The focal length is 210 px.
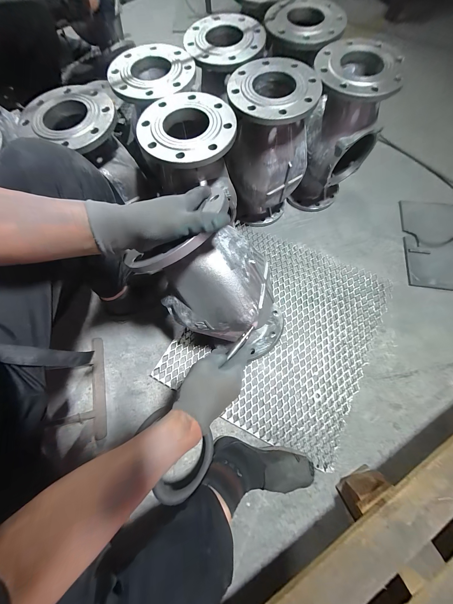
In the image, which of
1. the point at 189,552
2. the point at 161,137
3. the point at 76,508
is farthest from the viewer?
the point at 161,137

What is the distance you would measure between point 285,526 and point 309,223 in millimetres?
938

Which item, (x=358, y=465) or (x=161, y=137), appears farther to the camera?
(x=358, y=465)

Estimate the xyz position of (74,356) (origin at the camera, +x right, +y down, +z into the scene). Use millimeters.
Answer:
(-318, 114, 436)

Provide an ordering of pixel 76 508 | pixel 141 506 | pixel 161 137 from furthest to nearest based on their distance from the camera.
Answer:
pixel 141 506, pixel 161 137, pixel 76 508

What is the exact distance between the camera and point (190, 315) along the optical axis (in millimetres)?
446

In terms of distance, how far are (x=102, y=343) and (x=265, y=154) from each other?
2.420 feet

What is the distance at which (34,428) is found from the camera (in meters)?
0.350

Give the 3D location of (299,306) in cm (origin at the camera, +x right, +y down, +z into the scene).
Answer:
(24.6, 1.6, 69.9)

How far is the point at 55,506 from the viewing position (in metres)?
0.226

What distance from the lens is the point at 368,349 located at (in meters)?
0.643

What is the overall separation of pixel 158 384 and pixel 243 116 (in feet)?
2.445

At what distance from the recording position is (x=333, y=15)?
1.796 feet

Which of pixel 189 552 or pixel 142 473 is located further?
pixel 189 552

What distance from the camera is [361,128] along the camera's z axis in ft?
1.819

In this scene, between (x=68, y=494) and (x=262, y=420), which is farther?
(x=262, y=420)

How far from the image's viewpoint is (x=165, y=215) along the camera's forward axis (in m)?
0.276

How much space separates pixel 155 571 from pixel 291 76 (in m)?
0.982

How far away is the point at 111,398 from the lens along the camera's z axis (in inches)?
25.22

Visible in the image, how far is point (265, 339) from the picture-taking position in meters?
0.553

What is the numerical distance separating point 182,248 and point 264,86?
518 mm

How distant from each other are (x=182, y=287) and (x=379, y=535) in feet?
2.096

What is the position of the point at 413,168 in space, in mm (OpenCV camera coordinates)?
(690, -493, 768)
